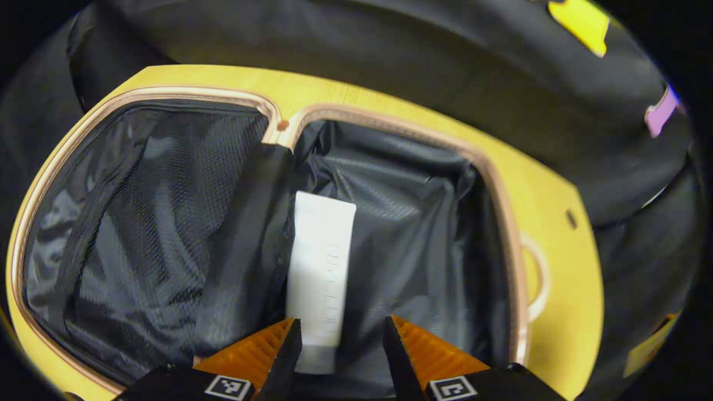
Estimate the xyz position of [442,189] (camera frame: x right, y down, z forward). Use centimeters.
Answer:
(10.0, -1.5, 27.1)

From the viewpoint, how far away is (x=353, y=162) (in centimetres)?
25.2

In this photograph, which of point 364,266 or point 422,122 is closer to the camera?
point 364,266

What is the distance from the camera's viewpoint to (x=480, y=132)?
1.316 feet

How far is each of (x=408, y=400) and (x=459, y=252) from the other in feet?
0.63

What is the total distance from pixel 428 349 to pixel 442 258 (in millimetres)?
144

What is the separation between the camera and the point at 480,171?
0.24 m

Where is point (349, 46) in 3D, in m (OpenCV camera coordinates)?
(-0.008, -0.246, 0.278)

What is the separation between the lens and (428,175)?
0.27 m

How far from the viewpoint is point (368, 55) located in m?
0.29

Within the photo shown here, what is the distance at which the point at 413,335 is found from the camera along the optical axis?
0.347 feet

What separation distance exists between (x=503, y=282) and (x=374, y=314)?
0.12 meters

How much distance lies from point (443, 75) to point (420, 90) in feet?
0.16

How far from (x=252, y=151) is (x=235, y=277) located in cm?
10.2

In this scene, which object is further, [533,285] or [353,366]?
[533,285]

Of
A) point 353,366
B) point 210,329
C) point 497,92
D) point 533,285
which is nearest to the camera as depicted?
point 210,329

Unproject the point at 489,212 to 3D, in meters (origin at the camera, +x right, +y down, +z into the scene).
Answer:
(0.132, 0.011, 0.217)

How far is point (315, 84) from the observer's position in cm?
32.7

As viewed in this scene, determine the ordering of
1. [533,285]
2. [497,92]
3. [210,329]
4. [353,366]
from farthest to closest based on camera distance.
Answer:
[497,92] → [533,285] → [353,366] → [210,329]

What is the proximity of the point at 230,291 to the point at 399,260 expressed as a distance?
0.15 m

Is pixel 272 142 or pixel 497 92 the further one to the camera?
pixel 497 92

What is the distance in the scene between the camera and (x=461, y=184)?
26.2 centimetres

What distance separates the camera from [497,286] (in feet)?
0.58
